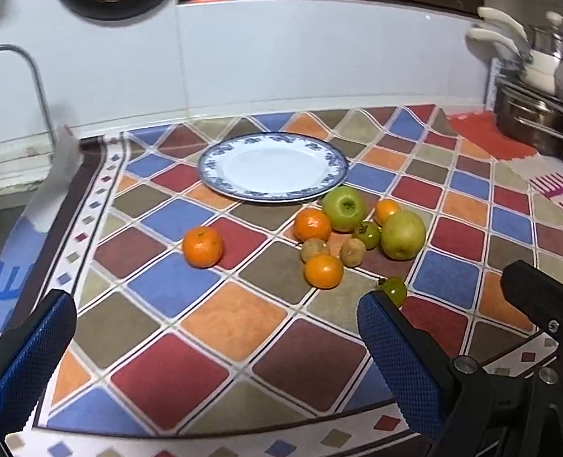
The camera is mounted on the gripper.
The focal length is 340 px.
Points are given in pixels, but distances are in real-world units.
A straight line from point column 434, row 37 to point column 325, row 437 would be 29.2 in long.
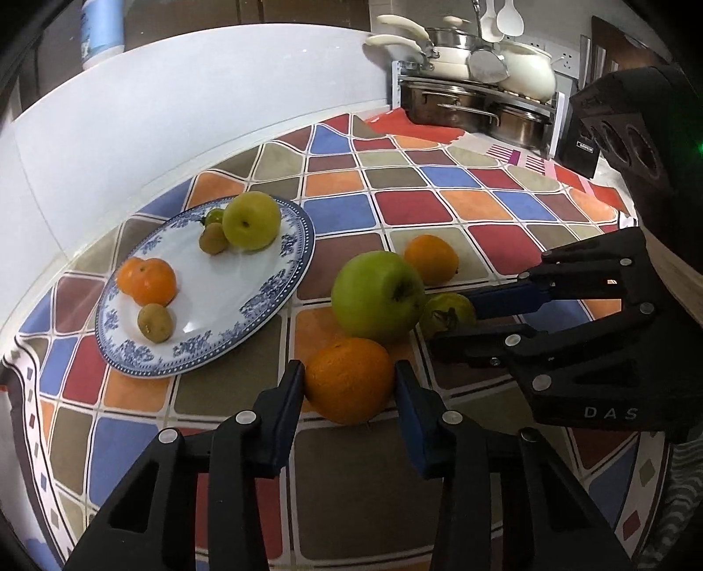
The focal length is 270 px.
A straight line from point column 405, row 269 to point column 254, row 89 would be 14.9 in long.
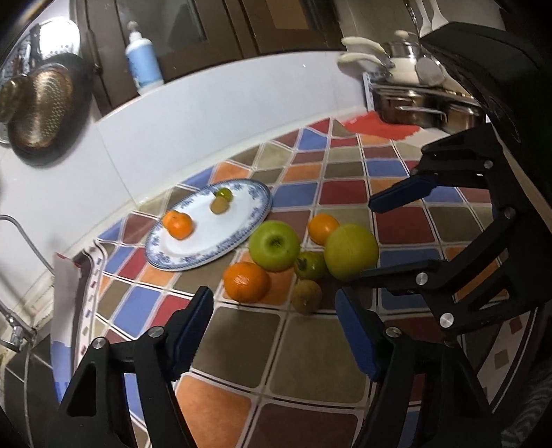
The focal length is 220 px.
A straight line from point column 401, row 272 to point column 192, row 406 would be 7.2 in long.
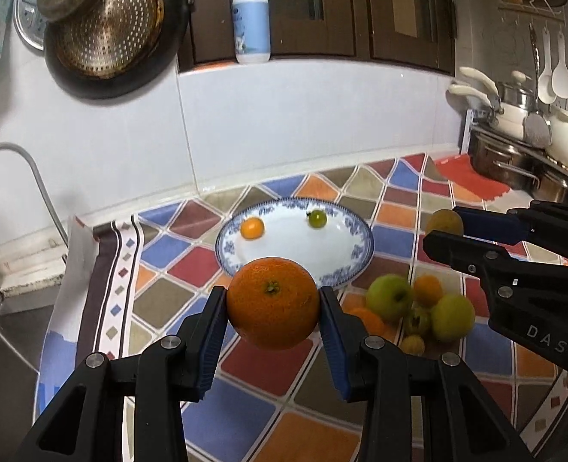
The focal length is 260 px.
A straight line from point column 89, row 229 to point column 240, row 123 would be 12.3 in long.
